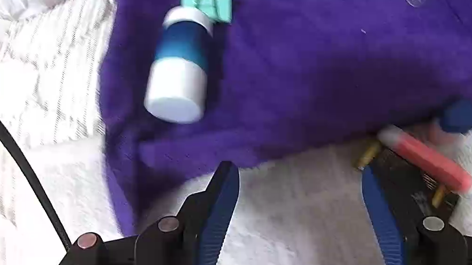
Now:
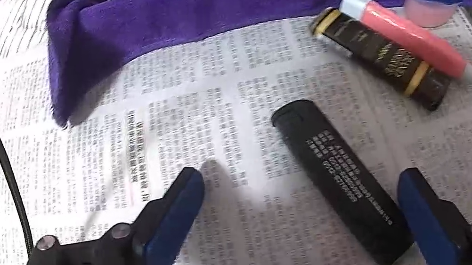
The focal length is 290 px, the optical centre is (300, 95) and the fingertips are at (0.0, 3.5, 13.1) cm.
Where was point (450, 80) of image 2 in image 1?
[459, 198]
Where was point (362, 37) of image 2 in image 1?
[397, 169]
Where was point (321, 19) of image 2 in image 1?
[363, 151]
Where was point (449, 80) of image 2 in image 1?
[459, 197]
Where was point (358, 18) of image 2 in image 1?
[394, 150]
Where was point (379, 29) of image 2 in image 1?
[409, 157]
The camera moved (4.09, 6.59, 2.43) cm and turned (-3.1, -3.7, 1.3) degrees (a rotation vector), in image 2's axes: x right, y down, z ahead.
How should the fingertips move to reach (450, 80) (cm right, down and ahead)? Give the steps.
Match in image 1: (459, 198)
Lens distortion: too large to triangulate
Depth by eye: about 13.8 cm
Right of the camera: about 7.9 cm
Down from the camera: about -0.8 cm
From the fingertips = (right, down, depth) - fingertips = (7.9, -0.8, 13.8) - (0.0, 3.5, 13.1) = (7.9, -4.3, 0.7) cm
Is that point where the fingertips would close? no
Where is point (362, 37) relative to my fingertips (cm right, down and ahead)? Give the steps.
Match in image 1: (397, 169)
Lens distortion: small
Corrected for the turn = (397, 169) rotated by (3.1, 3.7, -1.3) degrees = (418, 152)
Shift in y = 152 - 37 = 115 px
Pixels from centre = 152 - 95 = 57 px
Depth = (focal length * move down - pixels from centre * move ahead) / shift = (290 * 6.59 - 57 * 2.43) / 115 = (1911.1 - 138.51) / 115 = 1772.59 / 115 = 15.4 cm
Right of the camera = (x - centre x) * depth / focal length = (362 - 300) * 15.4 / 290 = 3.3 cm
Down from the camera = (y - centre y) * depth / focal length = (37 - 95) * 15.4 / 290 = -3.1 cm
From the fingertips = (right, down, depth) - fingertips = (3.3, -3.1, 15.4) - (0.0, 3.5, 13.1) = (3.3, -6.6, 2.3) cm
Is that point where the fingertips would close? no
